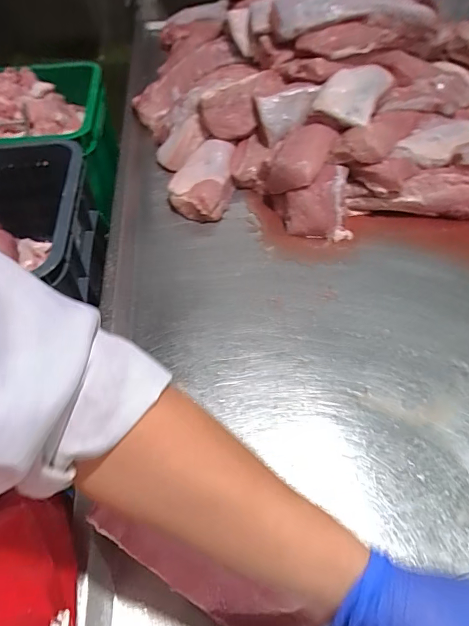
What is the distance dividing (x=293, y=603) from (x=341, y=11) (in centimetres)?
110.4

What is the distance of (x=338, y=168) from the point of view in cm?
82.0

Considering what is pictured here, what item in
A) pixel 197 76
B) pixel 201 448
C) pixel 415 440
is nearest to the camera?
pixel 201 448

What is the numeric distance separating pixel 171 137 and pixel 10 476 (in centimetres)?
96.5

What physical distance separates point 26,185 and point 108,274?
9.97 inches

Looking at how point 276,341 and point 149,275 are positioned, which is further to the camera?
point 149,275

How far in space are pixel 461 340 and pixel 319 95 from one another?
58.9 centimetres

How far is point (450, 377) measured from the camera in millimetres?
617

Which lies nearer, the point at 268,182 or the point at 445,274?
the point at 445,274

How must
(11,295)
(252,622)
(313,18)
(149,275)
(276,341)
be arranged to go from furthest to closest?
(313,18) > (149,275) > (276,341) > (252,622) > (11,295)

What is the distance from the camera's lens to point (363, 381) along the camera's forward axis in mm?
612

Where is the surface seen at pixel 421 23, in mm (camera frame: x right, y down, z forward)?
(440, -682, 964)

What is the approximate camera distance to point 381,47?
96.6 cm

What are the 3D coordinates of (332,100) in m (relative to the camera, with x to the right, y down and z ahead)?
(0.210, -0.454, 0.873)

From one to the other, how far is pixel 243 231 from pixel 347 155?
0.257 meters

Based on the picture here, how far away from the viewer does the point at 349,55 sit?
0.925 meters

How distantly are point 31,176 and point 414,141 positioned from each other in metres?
0.800

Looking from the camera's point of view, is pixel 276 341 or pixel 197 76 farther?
pixel 197 76

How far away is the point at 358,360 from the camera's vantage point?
0.639 metres

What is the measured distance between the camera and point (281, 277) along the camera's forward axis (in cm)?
77.1

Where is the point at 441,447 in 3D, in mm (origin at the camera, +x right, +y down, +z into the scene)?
(277, 180, 548)

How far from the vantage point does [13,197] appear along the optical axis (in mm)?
789

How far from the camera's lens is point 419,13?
3.122 feet
